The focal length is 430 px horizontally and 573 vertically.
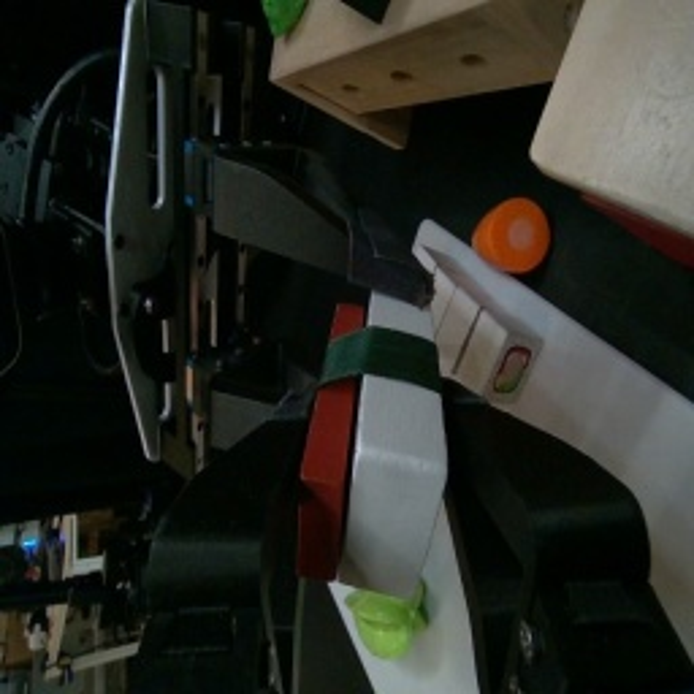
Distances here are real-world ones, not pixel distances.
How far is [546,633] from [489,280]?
0.240 m

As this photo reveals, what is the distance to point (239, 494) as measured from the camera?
8.1 centimetres

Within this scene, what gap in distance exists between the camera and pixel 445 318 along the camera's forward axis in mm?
275

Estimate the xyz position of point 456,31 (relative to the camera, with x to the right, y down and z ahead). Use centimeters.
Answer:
(5.1, -11.0, 19.5)

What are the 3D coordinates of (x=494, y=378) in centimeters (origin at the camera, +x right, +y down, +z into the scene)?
(8.6, 1.3, 24.7)

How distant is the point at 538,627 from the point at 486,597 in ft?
0.100

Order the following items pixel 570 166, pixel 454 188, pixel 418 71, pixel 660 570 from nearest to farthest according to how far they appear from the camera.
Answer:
pixel 570 166 < pixel 660 570 < pixel 418 71 < pixel 454 188

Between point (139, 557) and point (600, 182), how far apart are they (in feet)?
2.557

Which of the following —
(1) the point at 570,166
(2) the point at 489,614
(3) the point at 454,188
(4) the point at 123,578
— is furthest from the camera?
(4) the point at 123,578

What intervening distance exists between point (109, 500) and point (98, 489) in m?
0.031

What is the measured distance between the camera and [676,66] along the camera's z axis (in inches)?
4.80

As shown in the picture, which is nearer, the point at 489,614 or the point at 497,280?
the point at 489,614

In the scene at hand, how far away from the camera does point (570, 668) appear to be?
64 mm

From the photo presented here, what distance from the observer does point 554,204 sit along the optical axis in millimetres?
258

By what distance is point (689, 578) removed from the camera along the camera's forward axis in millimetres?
185

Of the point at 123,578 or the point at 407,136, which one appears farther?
the point at 123,578

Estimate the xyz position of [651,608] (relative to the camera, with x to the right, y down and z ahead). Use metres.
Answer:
(0.050, 0.032, 0.069)

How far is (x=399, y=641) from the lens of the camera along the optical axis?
272mm

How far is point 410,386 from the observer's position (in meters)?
0.108

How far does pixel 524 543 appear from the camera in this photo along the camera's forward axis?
7.6 centimetres

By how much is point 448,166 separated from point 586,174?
206mm

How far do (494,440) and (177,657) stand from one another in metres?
0.070

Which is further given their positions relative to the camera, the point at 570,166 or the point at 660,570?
the point at 660,570
